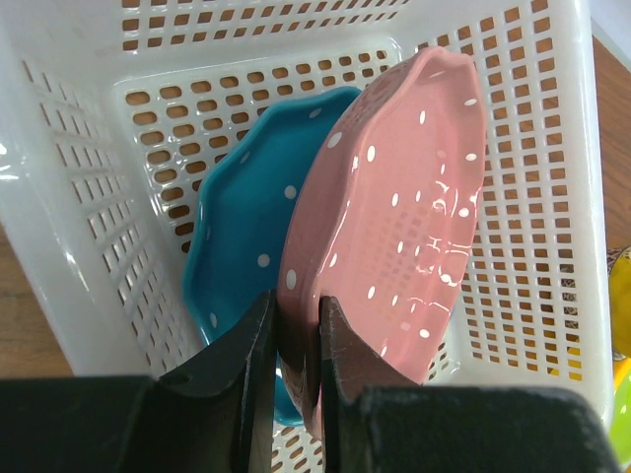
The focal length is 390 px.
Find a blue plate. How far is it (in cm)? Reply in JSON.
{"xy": [248, 196], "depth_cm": 20.2}
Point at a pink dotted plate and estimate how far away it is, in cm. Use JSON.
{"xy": [380, 238], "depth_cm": 18.2}
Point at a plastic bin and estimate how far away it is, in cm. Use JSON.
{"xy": [128, 96], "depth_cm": 18.1}
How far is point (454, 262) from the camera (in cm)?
25.1
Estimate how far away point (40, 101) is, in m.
0.097
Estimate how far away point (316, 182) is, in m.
0.120
